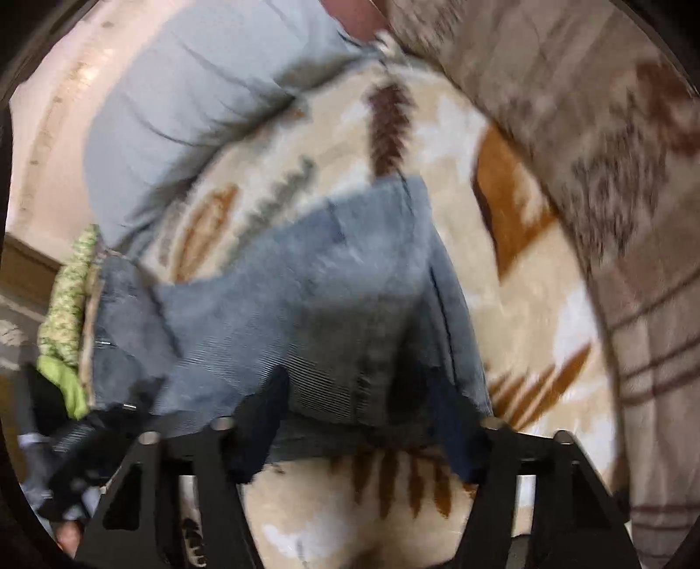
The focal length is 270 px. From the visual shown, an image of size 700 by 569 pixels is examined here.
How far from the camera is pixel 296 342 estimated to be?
0.16 meters

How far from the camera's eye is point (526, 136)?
5.97 inches

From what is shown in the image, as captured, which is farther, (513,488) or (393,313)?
(393,313)

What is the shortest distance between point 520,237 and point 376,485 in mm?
179

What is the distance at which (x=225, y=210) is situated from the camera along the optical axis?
326mm

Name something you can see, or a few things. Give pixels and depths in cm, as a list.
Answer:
- pants (332, 306): 16.1 cm

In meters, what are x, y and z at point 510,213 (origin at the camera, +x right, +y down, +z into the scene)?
(0.107, -0.060, 0.157)

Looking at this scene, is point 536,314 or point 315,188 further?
point 315,188

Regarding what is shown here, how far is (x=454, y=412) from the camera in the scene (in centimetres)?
8.2

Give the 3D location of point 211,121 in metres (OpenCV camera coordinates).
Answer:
(-0.228, -0.285, 0.315)

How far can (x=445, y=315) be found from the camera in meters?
0.14

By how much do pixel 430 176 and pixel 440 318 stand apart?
0.418 ft

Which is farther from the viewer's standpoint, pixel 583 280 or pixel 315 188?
pixel 315 188

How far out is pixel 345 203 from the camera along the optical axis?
0.18 metres

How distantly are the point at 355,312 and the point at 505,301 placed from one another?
8.8 centimetres

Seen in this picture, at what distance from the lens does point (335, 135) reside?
27.5 centimetres

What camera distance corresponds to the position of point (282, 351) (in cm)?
16.4
